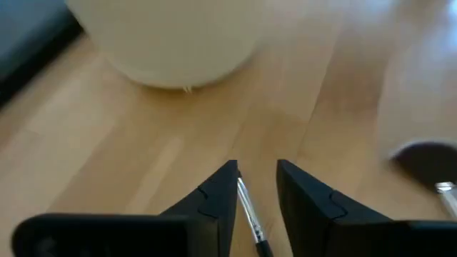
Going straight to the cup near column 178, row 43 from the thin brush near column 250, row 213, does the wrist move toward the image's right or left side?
Left.
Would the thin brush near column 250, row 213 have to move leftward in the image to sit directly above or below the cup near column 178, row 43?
Yes.
